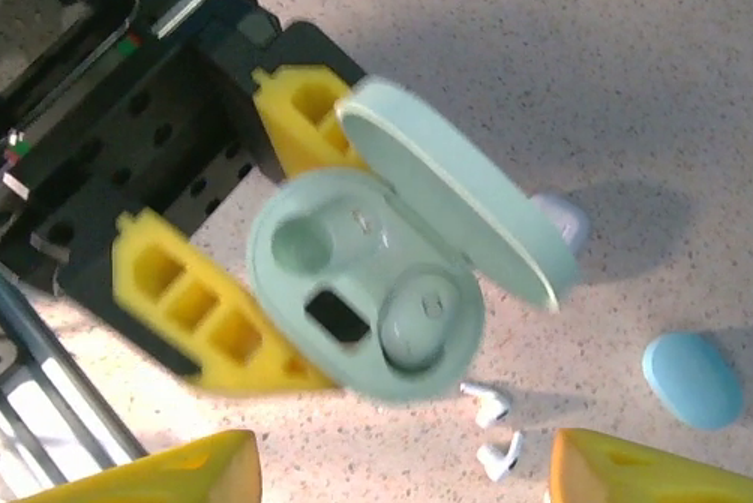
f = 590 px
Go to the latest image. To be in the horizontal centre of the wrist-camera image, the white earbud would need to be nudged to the left.
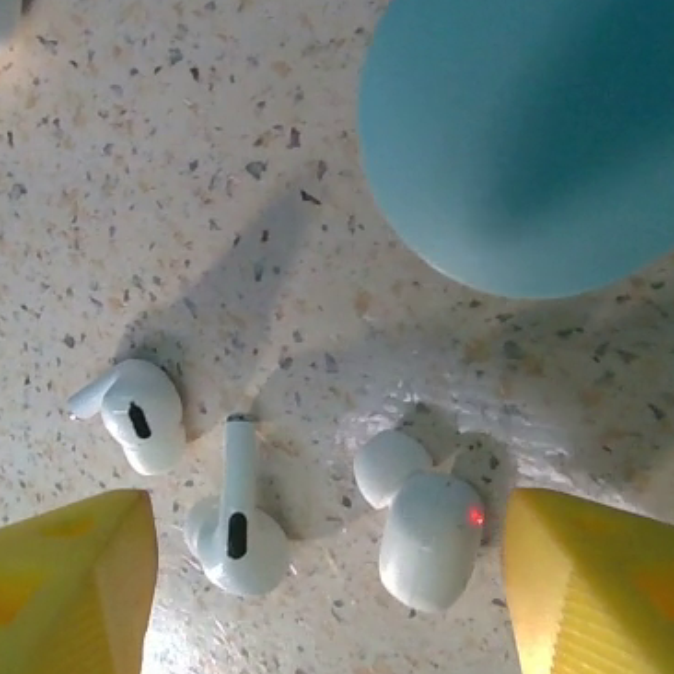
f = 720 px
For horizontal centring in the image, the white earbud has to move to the right.
